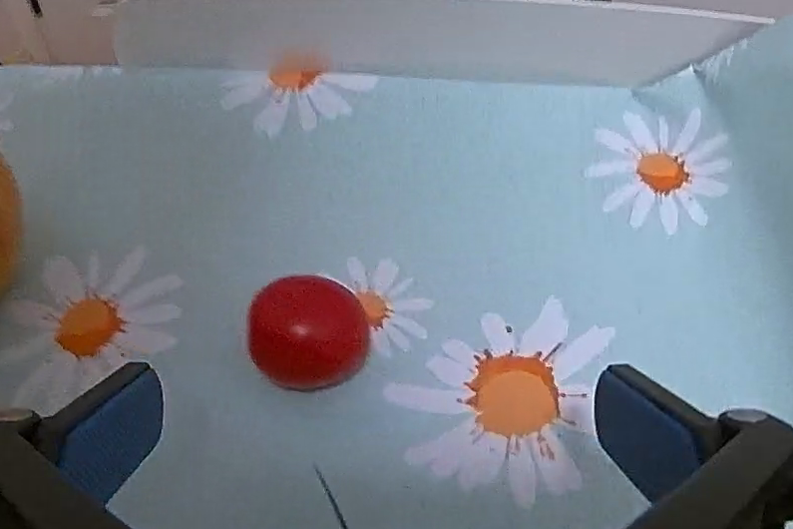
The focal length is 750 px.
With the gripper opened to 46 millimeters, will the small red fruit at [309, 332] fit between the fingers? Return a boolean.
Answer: true
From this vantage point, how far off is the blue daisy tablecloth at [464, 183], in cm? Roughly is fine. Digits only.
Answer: 25
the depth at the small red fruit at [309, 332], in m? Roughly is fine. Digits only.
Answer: 0.19
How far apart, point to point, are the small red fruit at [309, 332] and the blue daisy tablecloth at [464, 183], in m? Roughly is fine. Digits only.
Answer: 0.09
